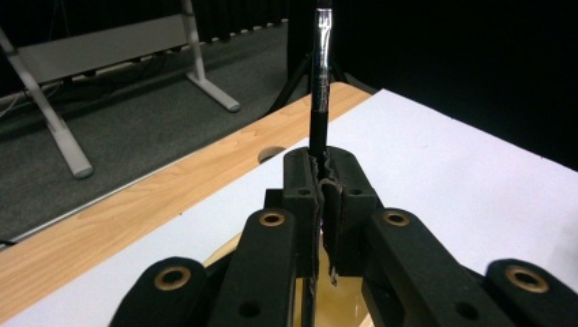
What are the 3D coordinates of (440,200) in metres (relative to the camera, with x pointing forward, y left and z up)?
(0.338, -0.174, -0.043)

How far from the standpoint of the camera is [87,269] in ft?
0.950

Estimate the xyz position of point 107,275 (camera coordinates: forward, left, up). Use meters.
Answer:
(0.264, 0.164, -0.101)

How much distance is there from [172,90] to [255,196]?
5.137ft

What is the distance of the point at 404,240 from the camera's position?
0.215 feet

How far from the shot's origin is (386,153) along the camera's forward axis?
0.395m

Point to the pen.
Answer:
[321,87]

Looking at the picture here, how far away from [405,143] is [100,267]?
15.11 inches

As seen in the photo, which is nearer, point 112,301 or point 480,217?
point 112,301

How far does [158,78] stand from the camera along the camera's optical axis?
1.792 meters

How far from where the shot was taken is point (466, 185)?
355mm

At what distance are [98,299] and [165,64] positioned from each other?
195.4cm

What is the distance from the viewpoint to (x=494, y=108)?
2.766 ft

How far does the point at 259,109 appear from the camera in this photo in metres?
1.577

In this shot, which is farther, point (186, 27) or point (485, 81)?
point (186, 27)

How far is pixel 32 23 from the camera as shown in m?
1.358

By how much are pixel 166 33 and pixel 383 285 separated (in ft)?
5.625

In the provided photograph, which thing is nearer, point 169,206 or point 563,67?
point 169,206
